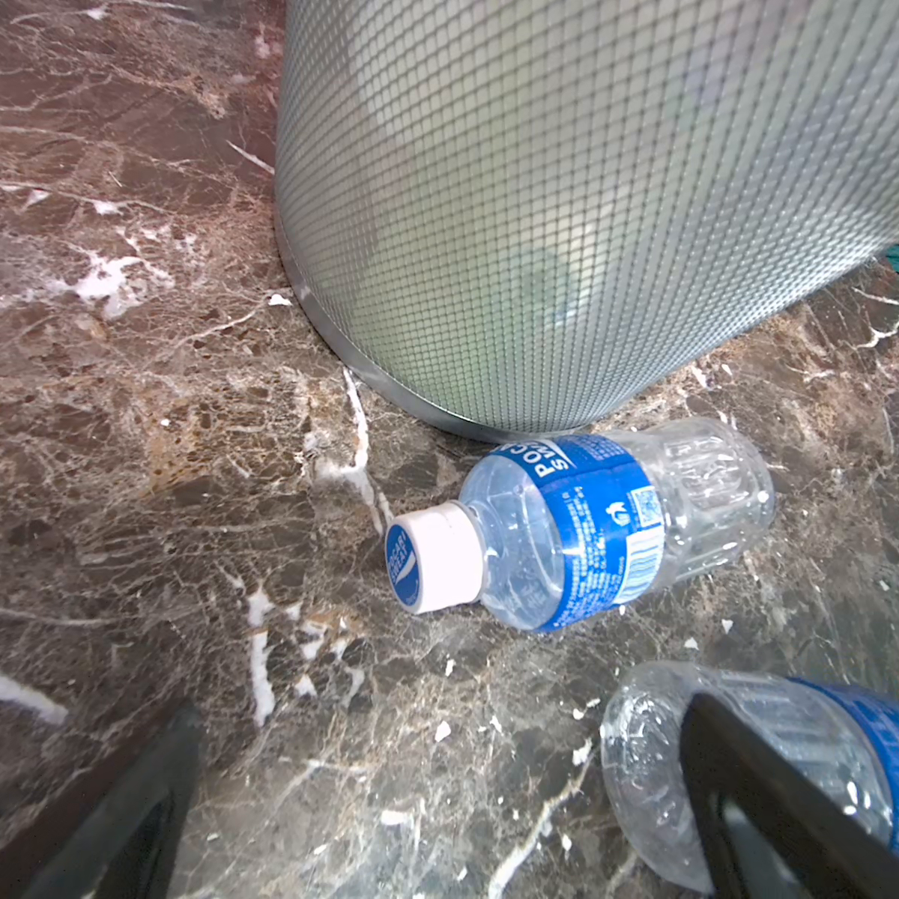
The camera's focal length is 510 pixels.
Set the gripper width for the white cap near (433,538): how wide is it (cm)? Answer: roughly 3.2 cm
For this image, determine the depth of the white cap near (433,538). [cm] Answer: Around 15.7 cm.
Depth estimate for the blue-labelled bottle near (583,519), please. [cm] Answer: The blue-labelled bottle near (583,519) sits about 16.1 cm away.
